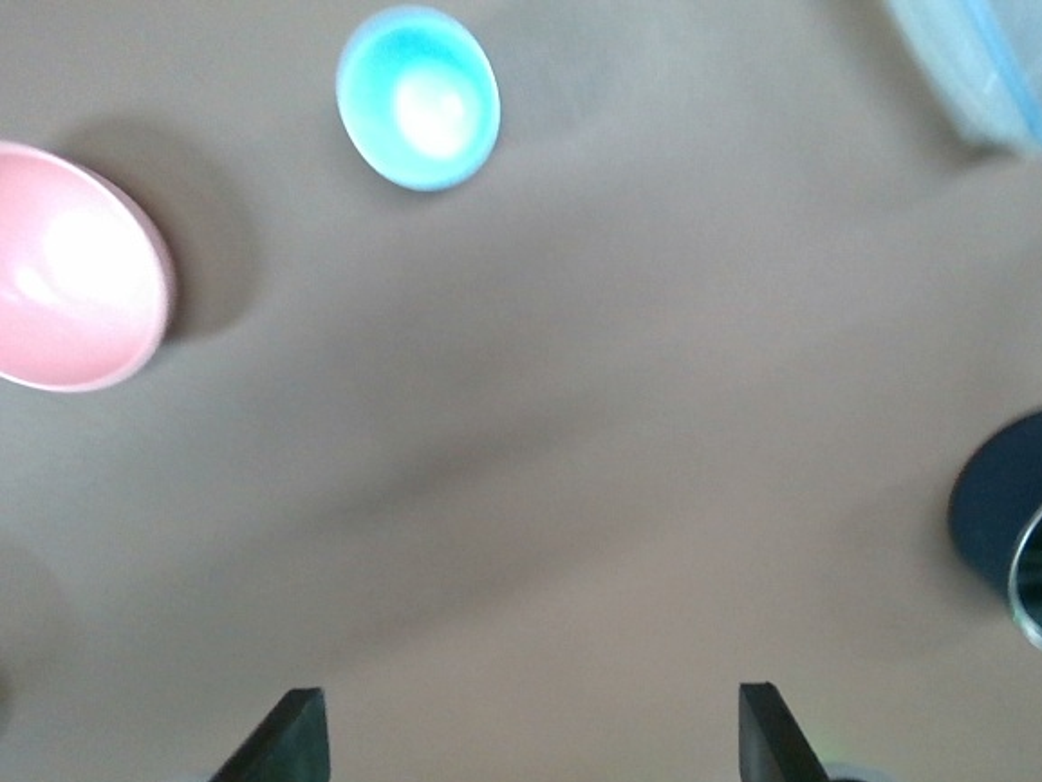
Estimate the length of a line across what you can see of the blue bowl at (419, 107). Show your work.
Actual span ≈ 8.1 cm
Edge pixels: (348, 133), (489, 62)
Span in pixels = √((489 - 348)² + (133 - 62)²) = 158 px
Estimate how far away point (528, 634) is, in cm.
56.5
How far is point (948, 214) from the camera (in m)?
0.46
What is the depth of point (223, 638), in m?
0.55
